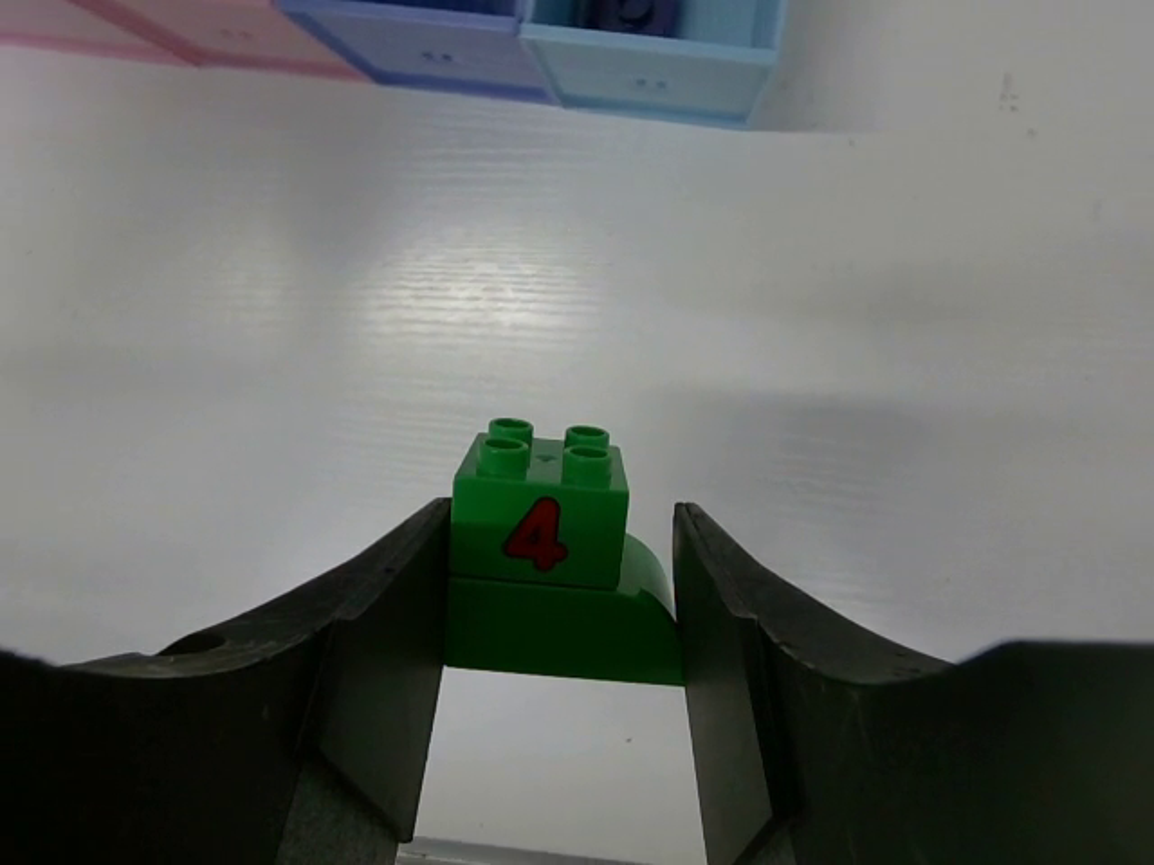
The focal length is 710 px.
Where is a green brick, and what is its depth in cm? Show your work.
Location: (527, 491)
Opposite edges: (452, 494), (626, 512)
Size in the image = √((626 − 452)² + (512 − 494)²) = 175 px
True size ≈ 3.1 cm
Distance from the camera = focal length × true size ÷ size in the image = 710 × 3.1 ÷ 175 = 12.6 cm
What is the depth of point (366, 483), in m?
0.31
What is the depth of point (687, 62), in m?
0.20
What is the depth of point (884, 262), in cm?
27.2
